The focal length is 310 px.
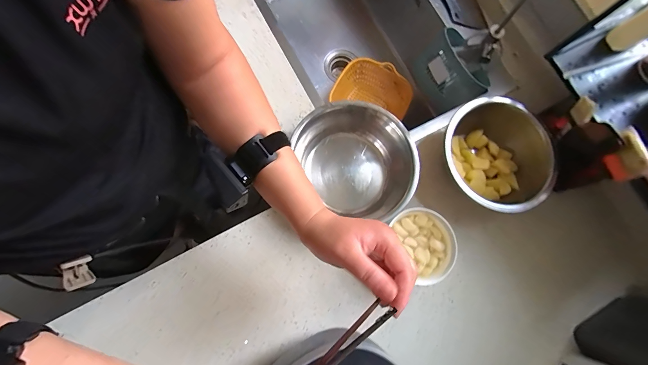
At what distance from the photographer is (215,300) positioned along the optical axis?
55.6 centimetres

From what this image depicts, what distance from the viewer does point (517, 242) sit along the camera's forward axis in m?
0.661

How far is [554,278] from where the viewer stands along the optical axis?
2.106 feet

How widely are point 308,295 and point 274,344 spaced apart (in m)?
0.099

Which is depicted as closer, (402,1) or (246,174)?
(246,174)

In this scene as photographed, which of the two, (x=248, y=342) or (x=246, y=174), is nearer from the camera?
(x=246, y=174)

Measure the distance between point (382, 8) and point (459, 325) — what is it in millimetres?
829

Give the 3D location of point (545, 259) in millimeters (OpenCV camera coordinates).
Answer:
(471, 164, 652)

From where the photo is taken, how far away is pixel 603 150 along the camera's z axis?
1.604ft

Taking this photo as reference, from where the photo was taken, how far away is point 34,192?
8.60 inches

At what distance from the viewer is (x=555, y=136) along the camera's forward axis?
59.0cm

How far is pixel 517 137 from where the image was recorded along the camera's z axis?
2.022 feet

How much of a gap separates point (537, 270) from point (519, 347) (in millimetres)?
161

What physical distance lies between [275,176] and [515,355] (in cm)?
61.4

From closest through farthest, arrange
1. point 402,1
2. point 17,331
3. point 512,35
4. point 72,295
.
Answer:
point 17,331 → point 72,295 → point 512,35 → point 402,1

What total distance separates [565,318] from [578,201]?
242 mm

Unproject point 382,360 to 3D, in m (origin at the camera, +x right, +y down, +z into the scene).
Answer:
(0.076, 0.232, 0.400)

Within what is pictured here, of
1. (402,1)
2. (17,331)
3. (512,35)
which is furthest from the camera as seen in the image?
(402,1)

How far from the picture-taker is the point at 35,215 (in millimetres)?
239

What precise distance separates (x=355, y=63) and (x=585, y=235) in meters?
0.676

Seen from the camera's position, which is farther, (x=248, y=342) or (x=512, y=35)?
(x=512, y=35)

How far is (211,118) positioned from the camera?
34.9cm

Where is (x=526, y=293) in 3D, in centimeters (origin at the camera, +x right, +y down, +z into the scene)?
(42.4, 23.2, 64.2)
